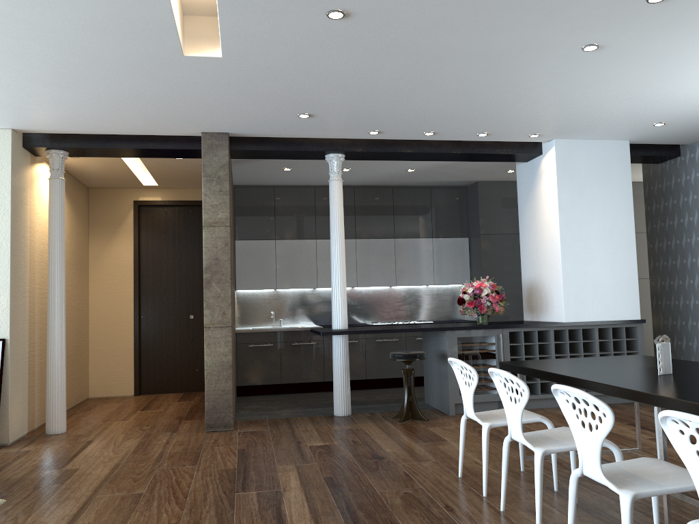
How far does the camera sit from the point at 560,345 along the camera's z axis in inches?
271

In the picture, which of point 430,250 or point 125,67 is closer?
point 125,67

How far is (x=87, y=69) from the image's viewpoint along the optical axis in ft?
14.7

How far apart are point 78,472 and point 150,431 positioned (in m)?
1.48

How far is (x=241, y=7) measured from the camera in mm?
3615

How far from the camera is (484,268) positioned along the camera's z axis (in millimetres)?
8958

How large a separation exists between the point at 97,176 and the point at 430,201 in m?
4.77

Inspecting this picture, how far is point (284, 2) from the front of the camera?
3572 mm

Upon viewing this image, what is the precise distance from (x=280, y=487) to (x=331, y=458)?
30.8 inches

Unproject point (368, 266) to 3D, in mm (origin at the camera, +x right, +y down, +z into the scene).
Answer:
(282, 67, 9081)

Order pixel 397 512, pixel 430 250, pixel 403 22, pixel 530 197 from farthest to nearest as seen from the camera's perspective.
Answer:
1. pixel 430 250
2. pixel 530 197
3. pixel 403 22
4. pixel 397 512

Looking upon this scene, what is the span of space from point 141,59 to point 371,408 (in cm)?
448

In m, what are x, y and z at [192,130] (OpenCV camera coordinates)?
(-1.57, -1.32, 6.08)

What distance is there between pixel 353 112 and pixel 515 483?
348cm

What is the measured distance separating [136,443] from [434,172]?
5.15m

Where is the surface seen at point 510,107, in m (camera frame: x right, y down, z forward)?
(1.50, -1.44, 5.65)

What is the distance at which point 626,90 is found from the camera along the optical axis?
528cm

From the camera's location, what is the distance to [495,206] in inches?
357

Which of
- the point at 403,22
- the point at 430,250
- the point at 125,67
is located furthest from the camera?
the point at 430,250

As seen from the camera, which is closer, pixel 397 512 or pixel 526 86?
pixel 397 512

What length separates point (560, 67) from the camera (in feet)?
15.5

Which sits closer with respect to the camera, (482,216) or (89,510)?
(89,510)

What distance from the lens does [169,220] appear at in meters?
8.95
